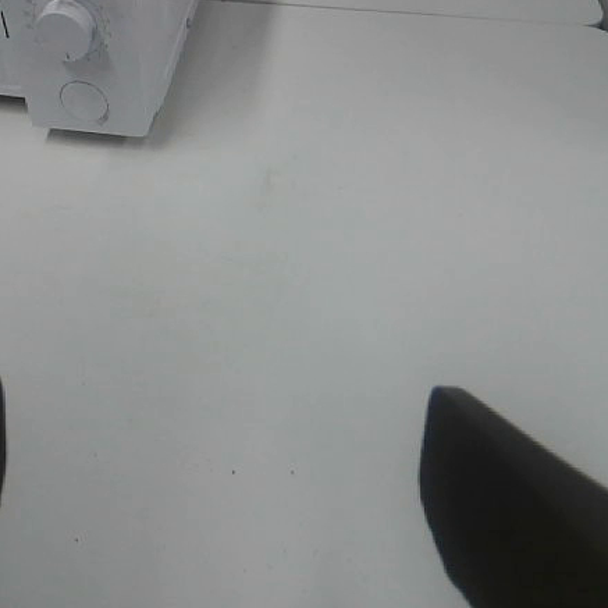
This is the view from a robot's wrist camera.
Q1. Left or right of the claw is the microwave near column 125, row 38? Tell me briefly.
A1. Left!

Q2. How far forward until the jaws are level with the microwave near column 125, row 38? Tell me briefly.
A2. Roughly 38.8cm ahead of the tips.

